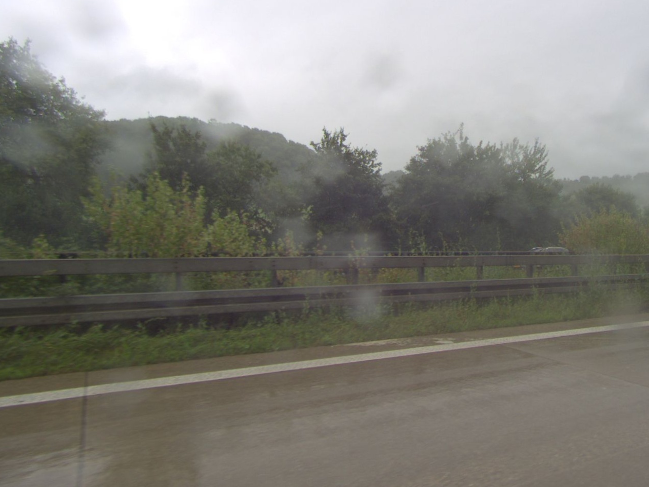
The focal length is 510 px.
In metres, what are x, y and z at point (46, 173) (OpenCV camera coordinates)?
(-16.05, -3.91, 31.00)

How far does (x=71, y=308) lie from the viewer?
20.3ft

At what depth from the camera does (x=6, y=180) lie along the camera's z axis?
3163 cm

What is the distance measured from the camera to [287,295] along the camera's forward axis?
286 inches

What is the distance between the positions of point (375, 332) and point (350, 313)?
0.56 metres

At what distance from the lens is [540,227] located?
4291 cm

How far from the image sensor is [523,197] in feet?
135

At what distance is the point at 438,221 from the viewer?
39.3m

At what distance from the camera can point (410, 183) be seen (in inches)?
1608

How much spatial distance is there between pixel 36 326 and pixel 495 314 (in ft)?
22.0

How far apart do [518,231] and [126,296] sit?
1597 inches

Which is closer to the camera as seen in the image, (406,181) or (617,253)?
(617,253)

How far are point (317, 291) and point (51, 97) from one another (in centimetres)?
2793

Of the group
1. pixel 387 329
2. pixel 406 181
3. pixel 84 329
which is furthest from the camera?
pixel 406 181

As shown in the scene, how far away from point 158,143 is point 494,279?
962 inches

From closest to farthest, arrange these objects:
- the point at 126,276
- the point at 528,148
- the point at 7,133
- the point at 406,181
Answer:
1. the point at 126,276
2. the point at 7,133
3. the point at 406,181
4. the point at 528,148

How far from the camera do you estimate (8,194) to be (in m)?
26.0

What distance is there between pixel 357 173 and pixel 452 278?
89.7ft

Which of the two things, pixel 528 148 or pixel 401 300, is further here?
pixel 528 148

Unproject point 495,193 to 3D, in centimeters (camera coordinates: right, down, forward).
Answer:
(1293, -363, 3702)

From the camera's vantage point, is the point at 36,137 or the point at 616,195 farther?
the point at 616,195

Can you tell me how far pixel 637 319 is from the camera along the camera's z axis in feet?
28.6

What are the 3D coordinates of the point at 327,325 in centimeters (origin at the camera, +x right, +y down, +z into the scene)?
(6, 112, 731)
